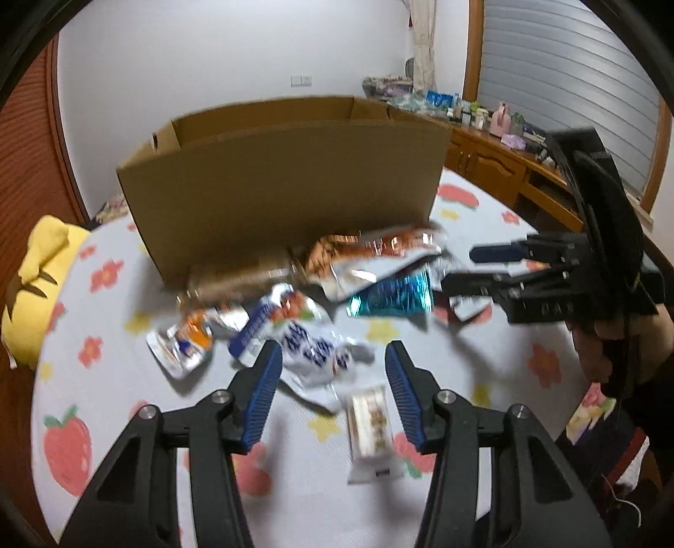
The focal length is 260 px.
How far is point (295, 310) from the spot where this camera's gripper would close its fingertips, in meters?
0.06

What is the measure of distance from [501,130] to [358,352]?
168.8 centimetres

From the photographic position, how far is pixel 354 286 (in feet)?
0.68

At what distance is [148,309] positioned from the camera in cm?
19.0

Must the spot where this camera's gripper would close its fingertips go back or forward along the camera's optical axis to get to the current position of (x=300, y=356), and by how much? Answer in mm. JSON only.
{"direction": "forward", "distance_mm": 25}

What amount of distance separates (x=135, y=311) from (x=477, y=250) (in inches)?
12.83

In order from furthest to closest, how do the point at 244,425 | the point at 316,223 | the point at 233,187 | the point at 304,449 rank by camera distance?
the point at 316,223 > the point at 233,187 > the point at 304,449 > the point at 244,425

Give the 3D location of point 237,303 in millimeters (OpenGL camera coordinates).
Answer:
(-76, -18, -191)

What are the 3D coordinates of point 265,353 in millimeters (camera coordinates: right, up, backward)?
(-29, -31, -103)

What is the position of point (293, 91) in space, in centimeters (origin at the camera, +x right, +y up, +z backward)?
(-32.2, 146.6, -161.3)

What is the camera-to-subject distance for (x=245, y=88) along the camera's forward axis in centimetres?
143.9

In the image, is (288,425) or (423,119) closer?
(288,425)

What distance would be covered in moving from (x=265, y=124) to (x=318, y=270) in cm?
28.5

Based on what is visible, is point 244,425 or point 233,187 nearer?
point 244,425

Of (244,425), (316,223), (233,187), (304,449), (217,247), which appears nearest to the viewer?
(244,425)

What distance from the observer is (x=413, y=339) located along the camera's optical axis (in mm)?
186

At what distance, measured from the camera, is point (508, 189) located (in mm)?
1059

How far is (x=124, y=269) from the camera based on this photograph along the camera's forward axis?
8.87 inches

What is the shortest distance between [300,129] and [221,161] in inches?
2.43

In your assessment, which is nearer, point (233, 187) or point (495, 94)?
point (233, 187)

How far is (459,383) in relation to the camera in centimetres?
15.9

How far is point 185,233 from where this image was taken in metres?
0.19

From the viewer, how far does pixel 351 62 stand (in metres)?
1.58

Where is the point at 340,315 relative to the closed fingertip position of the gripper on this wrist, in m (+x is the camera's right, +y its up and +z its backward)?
(0.004, 0.007, -0.069)

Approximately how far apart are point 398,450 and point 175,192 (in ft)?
0.77

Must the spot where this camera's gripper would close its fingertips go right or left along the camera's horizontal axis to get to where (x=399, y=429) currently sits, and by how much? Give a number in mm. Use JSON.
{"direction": "right", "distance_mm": 40}

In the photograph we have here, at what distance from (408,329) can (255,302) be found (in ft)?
0.41
